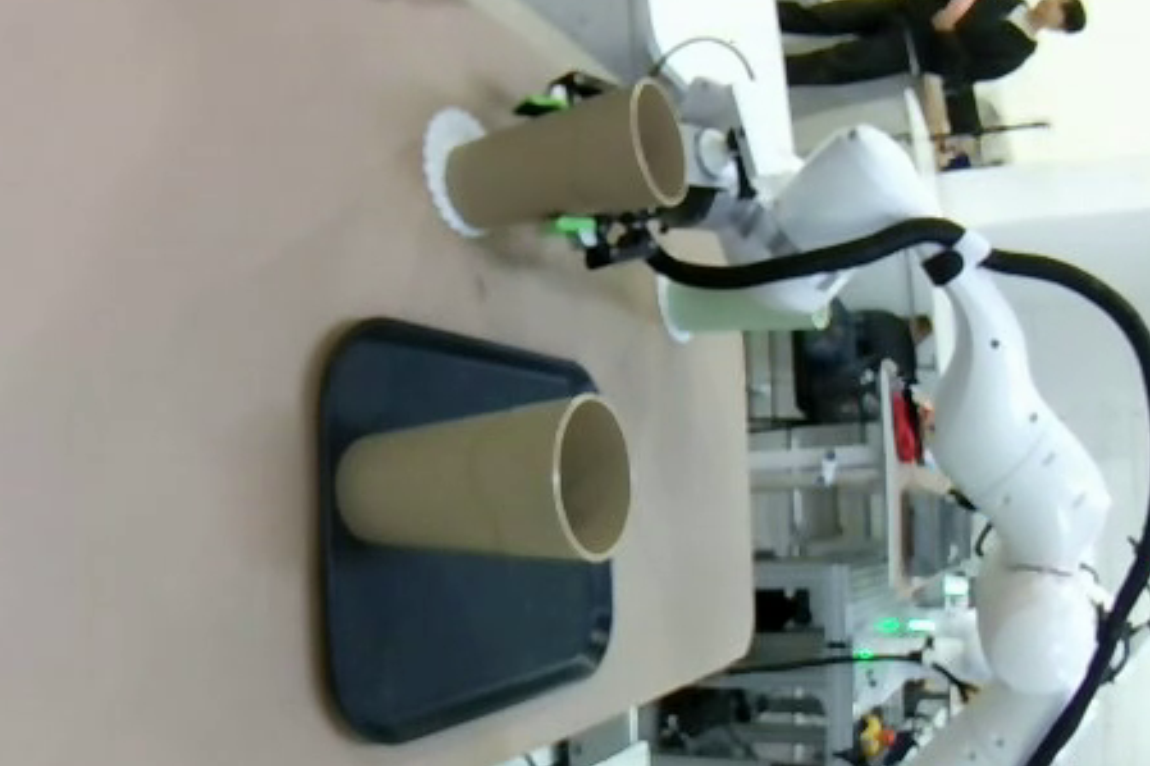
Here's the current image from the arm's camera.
Consider two claims. First: the tan cup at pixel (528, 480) is farther from the lens than the pale mint green tumbler. Second: the pale mint green tumbler is farther from the lens than the tan cup. Which one is correct, the first claim or the second claim?
A. the second claim B. the first claim
A
If the pale mint green tumbler tows the tan cup behind it, which way is the pair heading in the image, right or left?
A. left B. right
B
Taking x as the pixel column, increasing rightward, which object would argmin over x return: the pale mint green tumbler or the tan cup?
A. the pale mint green tumbler B. the tan cup
B
